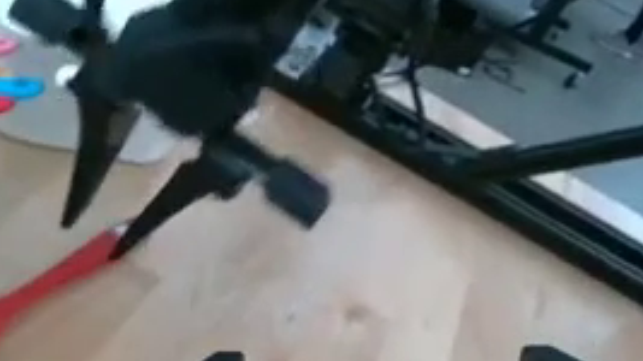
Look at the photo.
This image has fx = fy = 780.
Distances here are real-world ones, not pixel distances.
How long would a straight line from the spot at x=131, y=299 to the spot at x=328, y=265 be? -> 15.3 cm.
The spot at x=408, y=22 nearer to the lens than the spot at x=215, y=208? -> No.
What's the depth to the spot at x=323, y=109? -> 70.4 cm.
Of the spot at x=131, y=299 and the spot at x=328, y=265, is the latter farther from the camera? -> Yes.
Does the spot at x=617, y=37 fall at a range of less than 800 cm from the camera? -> Yes.
